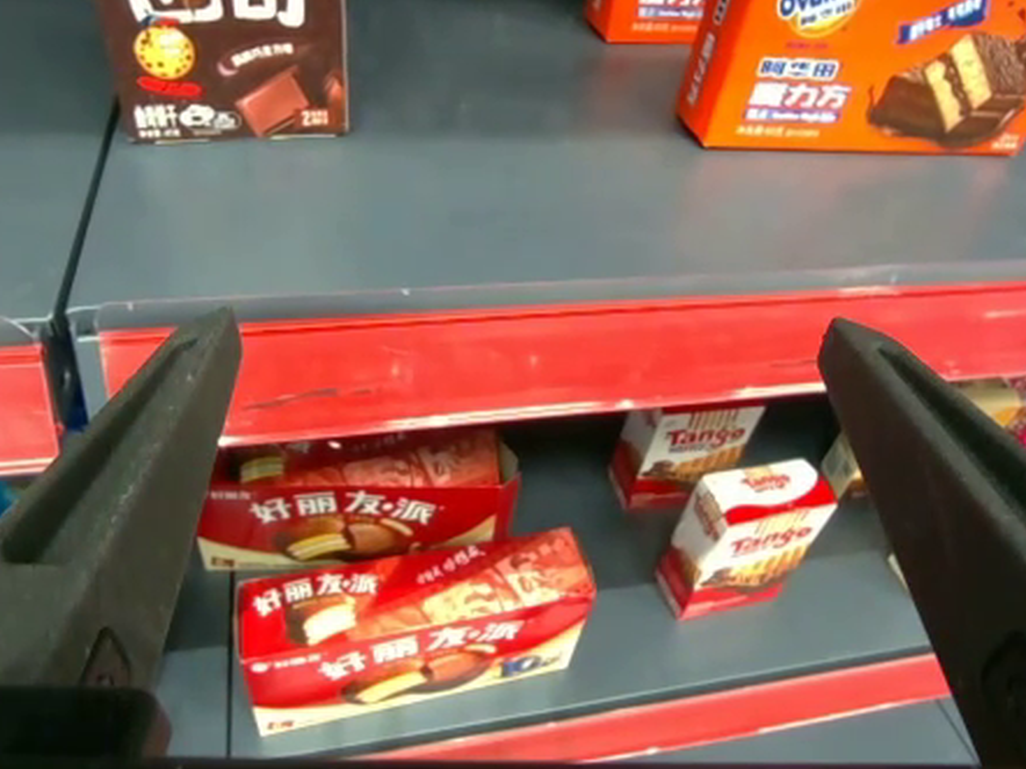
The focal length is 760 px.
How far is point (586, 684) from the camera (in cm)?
56.3
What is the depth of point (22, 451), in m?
0.240
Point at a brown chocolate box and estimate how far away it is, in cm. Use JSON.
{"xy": [219, 10], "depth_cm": 28.2}
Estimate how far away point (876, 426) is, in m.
0.106
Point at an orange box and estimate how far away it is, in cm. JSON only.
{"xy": [880, 45], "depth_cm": 32.4}
